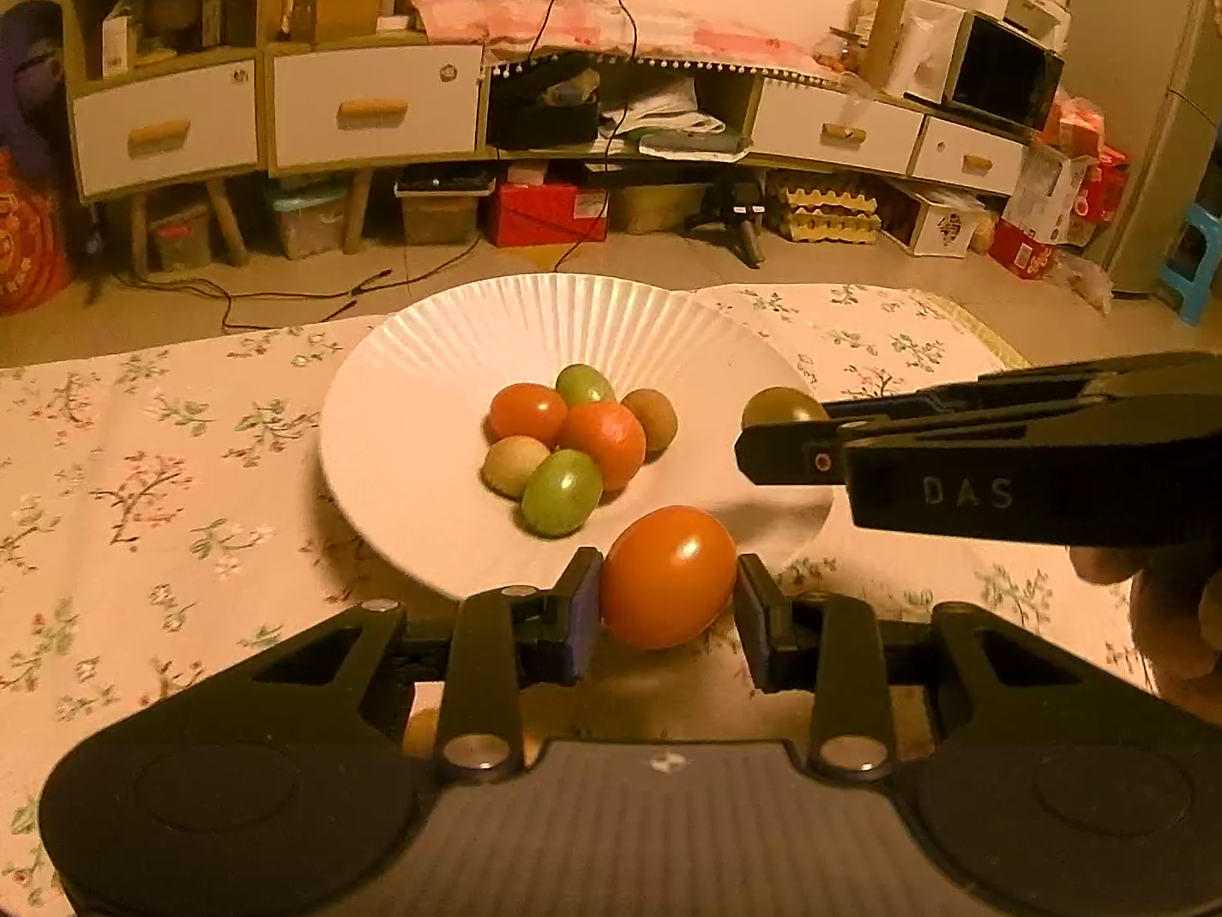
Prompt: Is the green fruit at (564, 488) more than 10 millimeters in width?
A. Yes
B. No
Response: A

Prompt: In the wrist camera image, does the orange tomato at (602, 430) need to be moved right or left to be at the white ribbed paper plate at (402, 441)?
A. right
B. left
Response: B

